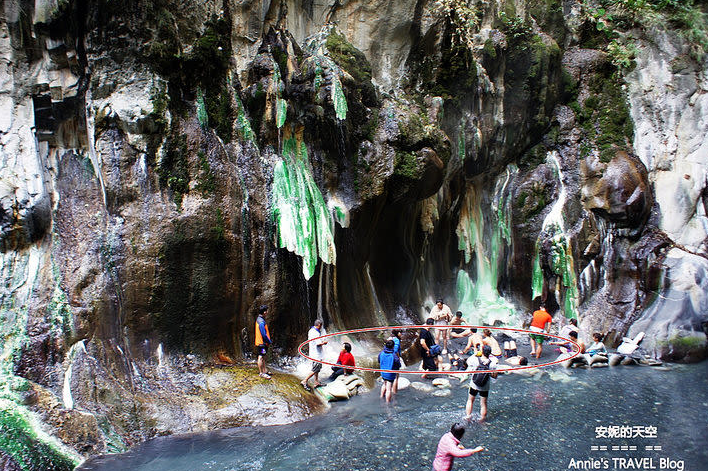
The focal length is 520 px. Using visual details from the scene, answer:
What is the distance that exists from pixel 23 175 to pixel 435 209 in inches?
394

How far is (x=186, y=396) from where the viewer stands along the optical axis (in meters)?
7.90

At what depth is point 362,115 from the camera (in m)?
11.9

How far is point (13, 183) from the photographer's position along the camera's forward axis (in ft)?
26.2

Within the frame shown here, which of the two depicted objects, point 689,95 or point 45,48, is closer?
point 45,48

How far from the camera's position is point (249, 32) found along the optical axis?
1145 cm

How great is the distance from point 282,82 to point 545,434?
824 centimetres

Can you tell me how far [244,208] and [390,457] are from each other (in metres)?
5.28

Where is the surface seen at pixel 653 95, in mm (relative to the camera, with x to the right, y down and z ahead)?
(8612, -4032, 15264)

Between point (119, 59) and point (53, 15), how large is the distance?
1.16m

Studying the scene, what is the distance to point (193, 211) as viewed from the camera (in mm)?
9016

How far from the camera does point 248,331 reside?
950 cm

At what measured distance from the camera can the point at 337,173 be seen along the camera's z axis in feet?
39.1

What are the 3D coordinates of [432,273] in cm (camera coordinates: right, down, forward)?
(233, 113, 1565)

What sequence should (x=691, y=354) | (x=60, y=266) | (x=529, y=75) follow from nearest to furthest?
(x=60, y=266) → (x=691, y=354) → (x=529, y=75)

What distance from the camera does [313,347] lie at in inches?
363

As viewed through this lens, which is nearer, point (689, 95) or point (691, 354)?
point (691, 354)

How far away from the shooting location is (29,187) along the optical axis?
809 cm

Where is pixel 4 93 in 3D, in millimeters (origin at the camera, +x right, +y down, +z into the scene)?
(-5729, -2327, 8361)

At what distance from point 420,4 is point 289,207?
6813 millimetres

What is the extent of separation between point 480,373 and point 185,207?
553cm

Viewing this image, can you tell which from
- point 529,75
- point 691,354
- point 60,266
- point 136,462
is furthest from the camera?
point 529,75

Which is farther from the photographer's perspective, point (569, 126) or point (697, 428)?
point (569, 126)
